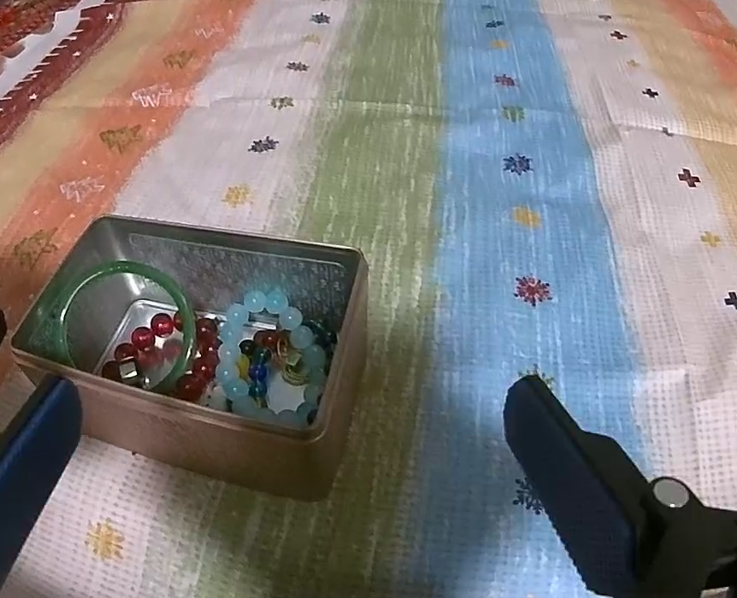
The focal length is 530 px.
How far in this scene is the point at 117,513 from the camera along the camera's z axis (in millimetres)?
216

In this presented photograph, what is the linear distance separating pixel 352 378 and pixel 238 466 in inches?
2.49

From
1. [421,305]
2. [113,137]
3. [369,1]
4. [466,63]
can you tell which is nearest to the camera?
[421,305]

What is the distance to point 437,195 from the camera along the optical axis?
343mm

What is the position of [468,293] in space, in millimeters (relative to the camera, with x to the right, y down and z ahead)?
(57, -2, 293)

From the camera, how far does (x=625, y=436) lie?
9.19 inches

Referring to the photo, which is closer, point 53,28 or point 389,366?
point 389,366

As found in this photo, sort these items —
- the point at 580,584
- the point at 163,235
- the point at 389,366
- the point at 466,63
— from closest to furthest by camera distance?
the point at 580,584
the point at 163,235
the point at 389,366
the point at 466,63

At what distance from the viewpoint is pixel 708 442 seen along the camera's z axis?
0.22m

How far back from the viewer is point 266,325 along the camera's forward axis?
0.881ft

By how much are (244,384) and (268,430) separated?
7.7cm

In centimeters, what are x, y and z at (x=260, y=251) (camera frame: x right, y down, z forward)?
(-5.0, -2.2, 24.1)

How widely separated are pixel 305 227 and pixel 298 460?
17.8cm

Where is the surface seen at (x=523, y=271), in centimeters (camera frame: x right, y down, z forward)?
(9.2, -1.5, 30.1)

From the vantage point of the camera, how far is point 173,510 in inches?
8.60

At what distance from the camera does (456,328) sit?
0.28 m

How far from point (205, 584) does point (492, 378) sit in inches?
6.64

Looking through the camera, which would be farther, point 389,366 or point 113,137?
point 113,137

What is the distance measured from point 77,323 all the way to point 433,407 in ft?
0.59

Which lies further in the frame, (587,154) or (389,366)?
(587,154)

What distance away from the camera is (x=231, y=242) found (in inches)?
9.47

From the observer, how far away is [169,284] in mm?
253

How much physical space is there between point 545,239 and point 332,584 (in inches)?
9.12
